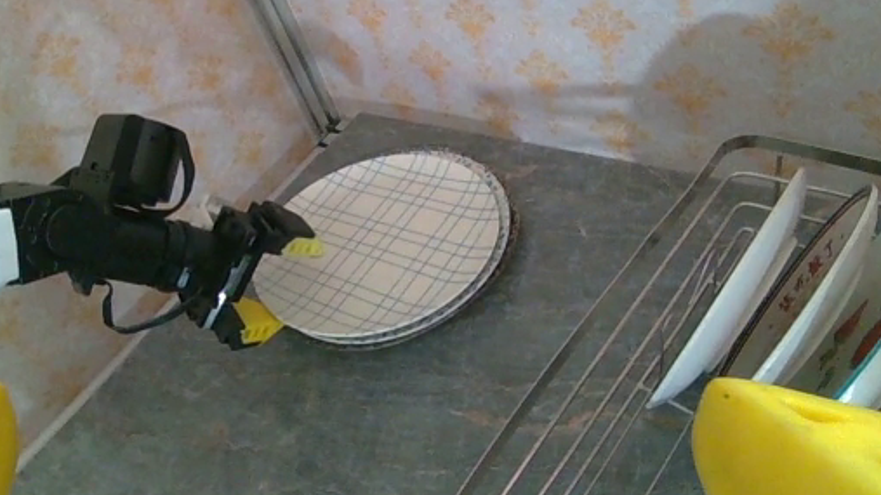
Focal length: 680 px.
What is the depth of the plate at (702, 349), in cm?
39.3
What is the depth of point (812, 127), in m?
0.543
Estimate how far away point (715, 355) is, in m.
0.381
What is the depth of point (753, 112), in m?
0.567
